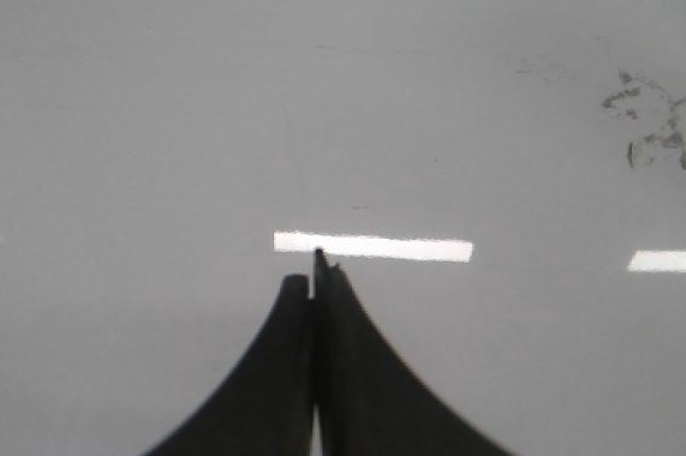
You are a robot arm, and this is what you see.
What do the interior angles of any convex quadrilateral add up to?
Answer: They add up to 360 degrees.
can u tell if the spot at (107, 61) is left or right of gripper
Answer: Left, judging by the image.
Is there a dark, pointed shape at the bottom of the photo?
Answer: Yes, there is.
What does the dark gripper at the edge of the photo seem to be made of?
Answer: It seems to be made of a dark plastic or metal, though the blur makes it hard to tell.
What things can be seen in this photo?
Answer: A plain grey surface, two bright white strips, some dark flaky marks and dark gripper fingers.
